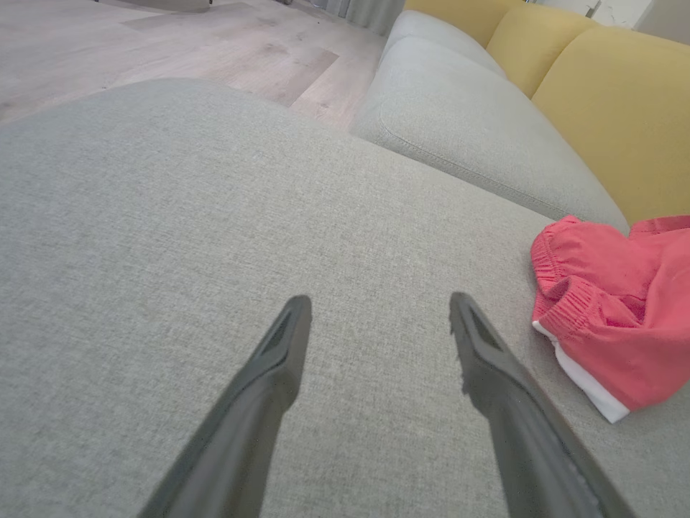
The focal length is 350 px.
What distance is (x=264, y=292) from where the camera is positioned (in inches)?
7.44

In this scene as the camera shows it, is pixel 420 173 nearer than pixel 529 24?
Yes

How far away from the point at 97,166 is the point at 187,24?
5.993 feet

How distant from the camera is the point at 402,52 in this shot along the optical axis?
1066 millimetres

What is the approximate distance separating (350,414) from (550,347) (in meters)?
0.15

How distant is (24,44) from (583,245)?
1.50 m

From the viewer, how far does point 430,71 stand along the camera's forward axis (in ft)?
2.84

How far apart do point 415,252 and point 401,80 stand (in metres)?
0.63

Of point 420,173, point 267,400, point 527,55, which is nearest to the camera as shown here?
point 267,400

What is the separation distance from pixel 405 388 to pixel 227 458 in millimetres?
125

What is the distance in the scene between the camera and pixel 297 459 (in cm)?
13.8

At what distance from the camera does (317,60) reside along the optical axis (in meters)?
1.93

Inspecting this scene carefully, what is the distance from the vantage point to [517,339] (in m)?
0.21

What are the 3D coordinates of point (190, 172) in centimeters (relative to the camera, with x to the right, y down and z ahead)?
(-10.4, -5.9, 25.0)

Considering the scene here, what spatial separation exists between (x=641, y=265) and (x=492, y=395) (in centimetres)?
27.8

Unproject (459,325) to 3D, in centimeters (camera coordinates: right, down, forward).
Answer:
(3.1, 1.8, 9.1)

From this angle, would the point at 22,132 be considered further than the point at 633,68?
No

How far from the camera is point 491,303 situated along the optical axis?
23.2cm

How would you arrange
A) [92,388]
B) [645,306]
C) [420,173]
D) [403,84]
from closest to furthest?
[92,388], [645,306], [420,173], [403,84]

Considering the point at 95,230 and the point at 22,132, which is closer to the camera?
the point at 95,230

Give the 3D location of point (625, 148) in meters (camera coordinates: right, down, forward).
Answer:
(0.658, -0.262, 0.764)

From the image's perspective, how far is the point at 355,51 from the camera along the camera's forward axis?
2.41 meters

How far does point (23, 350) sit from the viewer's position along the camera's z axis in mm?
142
